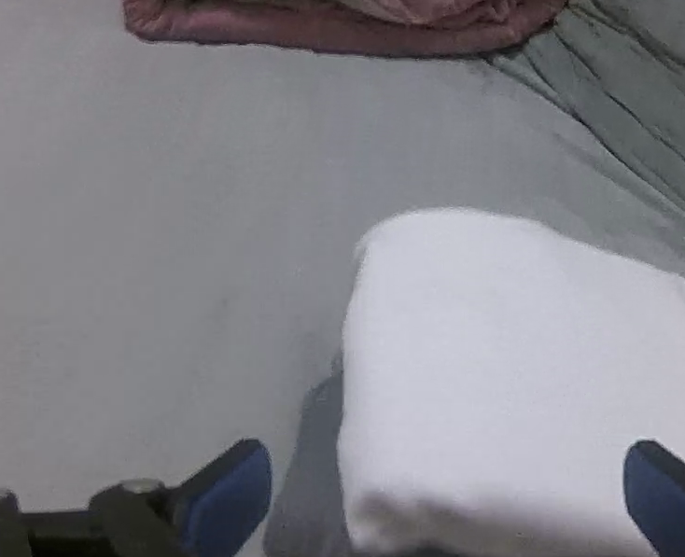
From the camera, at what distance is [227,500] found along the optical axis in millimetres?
118

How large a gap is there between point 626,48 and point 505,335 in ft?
1.80

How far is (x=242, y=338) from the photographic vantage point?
0.33 meters

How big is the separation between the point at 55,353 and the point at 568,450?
0.726 ft

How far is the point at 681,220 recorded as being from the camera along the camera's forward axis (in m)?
0.53

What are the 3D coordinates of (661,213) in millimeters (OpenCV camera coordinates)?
(261, -55, 532)

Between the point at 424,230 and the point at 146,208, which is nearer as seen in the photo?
the point at 424,230

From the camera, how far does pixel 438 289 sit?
0.28 m

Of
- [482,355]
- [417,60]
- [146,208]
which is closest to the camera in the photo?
[482,355]

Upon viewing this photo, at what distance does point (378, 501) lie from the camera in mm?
211

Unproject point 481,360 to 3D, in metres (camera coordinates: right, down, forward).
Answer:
(0.049, 0.030, 0.246)

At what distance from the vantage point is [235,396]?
0.30 meters

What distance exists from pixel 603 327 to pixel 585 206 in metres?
0.27

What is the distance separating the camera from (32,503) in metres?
0.23

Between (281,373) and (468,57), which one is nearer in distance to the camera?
(281,373)

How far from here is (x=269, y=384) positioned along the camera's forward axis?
31.3cm

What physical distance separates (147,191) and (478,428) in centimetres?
27.5

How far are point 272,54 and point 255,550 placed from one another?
0.52 metres

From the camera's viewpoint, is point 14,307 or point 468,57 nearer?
point 14,307

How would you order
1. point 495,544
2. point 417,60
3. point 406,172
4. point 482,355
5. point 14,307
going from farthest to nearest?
point 417,60 → point 406,172 → point 14,307 → point 482,355 → point 495,544

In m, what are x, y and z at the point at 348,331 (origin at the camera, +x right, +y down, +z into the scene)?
(0.002, 0.021, 0.281)

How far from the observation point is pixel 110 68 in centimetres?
55.1

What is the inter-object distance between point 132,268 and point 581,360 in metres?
0.23
